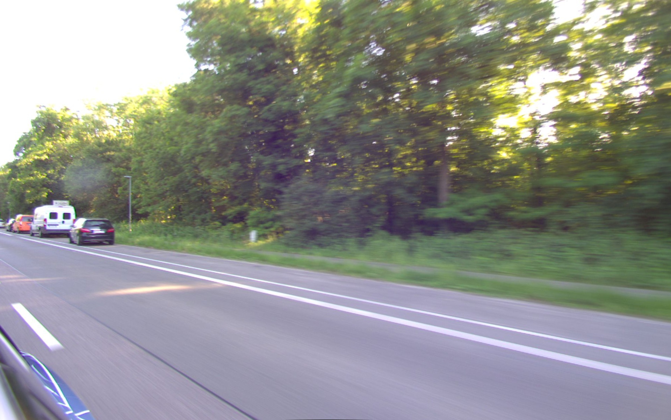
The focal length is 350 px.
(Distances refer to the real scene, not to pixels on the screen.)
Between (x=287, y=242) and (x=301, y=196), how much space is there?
246 centimetres

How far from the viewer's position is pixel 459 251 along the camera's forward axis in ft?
41.1

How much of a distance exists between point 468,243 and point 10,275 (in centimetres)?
1394

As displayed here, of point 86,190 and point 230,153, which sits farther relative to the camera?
point 86,190

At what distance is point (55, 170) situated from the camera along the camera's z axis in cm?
5857

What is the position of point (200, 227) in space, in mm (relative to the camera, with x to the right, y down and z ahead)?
(-8986, 1277, 24211)

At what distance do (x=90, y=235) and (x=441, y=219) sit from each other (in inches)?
738

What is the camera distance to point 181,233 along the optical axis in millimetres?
26203

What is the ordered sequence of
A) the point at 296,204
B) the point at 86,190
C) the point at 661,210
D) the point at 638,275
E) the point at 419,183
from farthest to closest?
1. the point at 86,190
2. the point at 296,204
3. the point at 419,183
4. the point at 661,210
5. the point at 638,275

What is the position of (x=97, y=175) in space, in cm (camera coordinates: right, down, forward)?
(-2438, -337, 3656)

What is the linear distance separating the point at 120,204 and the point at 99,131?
16763 millimetres

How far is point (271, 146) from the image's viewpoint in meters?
21.0

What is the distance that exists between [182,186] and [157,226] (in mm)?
7388

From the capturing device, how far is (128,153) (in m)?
36.9

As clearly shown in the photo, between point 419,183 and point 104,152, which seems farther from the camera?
point 104,152

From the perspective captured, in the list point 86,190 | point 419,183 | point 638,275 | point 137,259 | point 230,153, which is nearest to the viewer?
point 638,275

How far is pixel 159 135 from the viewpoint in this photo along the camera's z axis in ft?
85.0

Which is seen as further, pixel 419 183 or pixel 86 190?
pixel 86 190

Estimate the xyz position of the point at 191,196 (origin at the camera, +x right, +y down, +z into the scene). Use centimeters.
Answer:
(-1082, -92, 2718)

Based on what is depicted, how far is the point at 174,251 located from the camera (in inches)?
666

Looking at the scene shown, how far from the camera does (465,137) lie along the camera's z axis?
45.9 feet

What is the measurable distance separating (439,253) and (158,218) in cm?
2829

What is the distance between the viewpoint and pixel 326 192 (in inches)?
656
